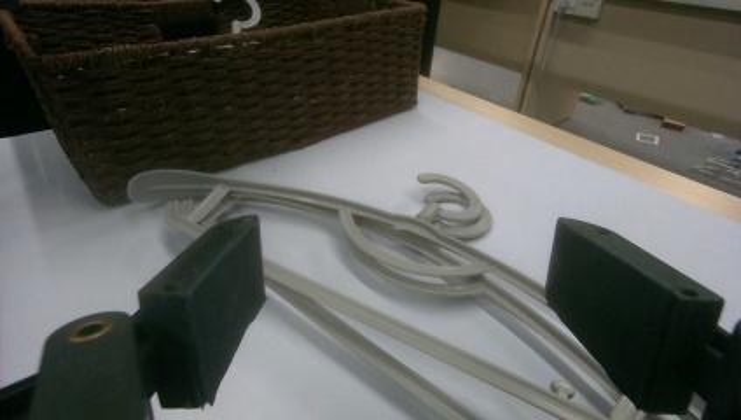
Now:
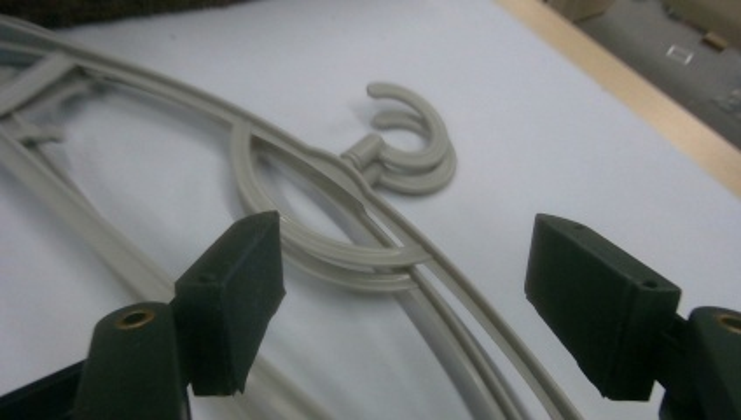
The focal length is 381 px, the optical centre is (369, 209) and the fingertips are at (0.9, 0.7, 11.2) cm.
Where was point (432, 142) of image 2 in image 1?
[471, 205]
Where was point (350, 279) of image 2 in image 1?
[439, 288]
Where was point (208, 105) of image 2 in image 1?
[318, 201]
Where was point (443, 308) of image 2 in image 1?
[515, 301]
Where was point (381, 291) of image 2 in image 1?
[464, 295]
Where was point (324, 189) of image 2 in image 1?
[408, 242]
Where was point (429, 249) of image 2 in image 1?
[491, 262]
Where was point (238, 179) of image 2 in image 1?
[352, 237]
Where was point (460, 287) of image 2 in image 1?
[521, 282]
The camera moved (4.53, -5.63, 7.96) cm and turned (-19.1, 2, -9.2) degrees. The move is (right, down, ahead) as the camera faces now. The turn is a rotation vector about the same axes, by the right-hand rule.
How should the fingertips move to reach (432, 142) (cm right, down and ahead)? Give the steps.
Same point in image 1: (471, 205)
Lens distortion: small
Corrected for the turn = (471, 205) rotated by (19.1, -2, 9.2) degrees = (472, 90)
Disparity in y = 90 - 142 = -52 px
Pixels from centre = 90 - 209 = -119 px
Depth = (focal length × move down - pixels from centre × move ahead) / disparity = (381 × (-5.63) - (-119) × 7.96) / (-52) = (-2145.03 - (-947.24)) / (-52) = -1197.79 / (-52) = 23.0 cm
Right of the camera = (x - centre x) × depth / focal length = (432 - 369) × 23.0 / 381 = 3.8 cm
Down from the camera = (y - centre y) × depth / focal length = (142 - 209) × 23.0 / 381 = -4.0 cm
Offset = (right, down, depth) - fingertips = (3.8, -4.0, 23.0) - (0.9, 0.7, 11.2) = (2.9, -4.7, 11.8) cm
Between the fingers? no
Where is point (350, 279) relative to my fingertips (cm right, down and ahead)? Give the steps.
Same point in image 1: (439, 288)
Lens distortion: small
Corrected for the turn = (439, 288) rotated by (19.1, -2, 9.2) degrees = (421, 169)
Disparity in y = 169 - 279 = -110 px
Pixels from centre = 169 - 209 = -40 px
Depth = (focal length × move down - pixels from centre × move ahead) / disparity = (381 × (-5.63) - (-40) × 7.96) / (-110) = (-2145.03 - (-318.4)) / (-110) = -1826.63 / (-110) = 16.6 cm
Right of the camera = (x - centre x) × depth / focal length = (350 - 369) × 16.6 / 381 = -0.8 cm
Down from the camera = (y - centre y) × depth / focal length = (279 - 209) × 16.6 / 381 = 3.0 cm
Offset = (right, down, depth) - fingertips = (-0.8, 3.0, 16.6) - (0.9, 0.7, 11.2) = (-1.7, 2.3, 5.4) cm
Between the fingers? no
